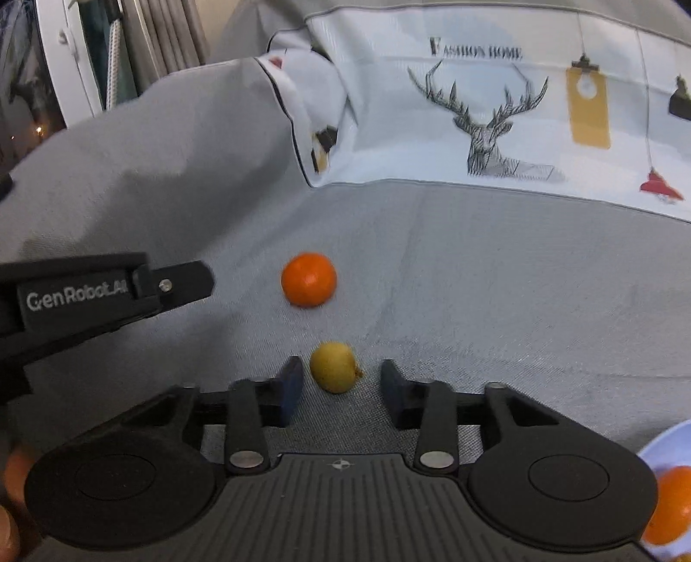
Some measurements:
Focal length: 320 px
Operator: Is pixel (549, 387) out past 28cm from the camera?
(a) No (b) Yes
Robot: a
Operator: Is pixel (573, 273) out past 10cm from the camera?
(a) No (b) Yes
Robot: b
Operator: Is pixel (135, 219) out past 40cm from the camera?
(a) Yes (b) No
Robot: b
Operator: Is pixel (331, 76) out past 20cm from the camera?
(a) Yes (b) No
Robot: a
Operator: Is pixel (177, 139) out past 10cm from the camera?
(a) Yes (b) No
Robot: a
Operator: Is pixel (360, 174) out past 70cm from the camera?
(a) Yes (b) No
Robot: b
